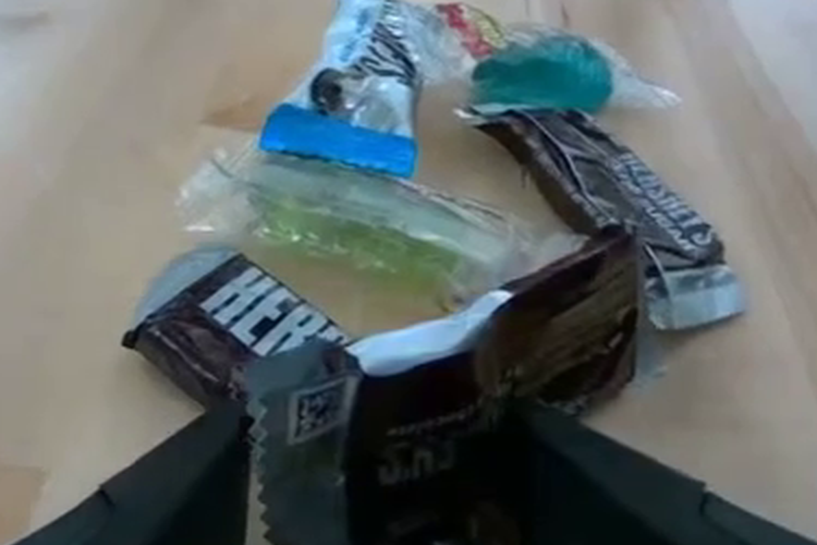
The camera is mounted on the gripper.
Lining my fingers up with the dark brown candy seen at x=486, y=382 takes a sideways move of 12 mm right.
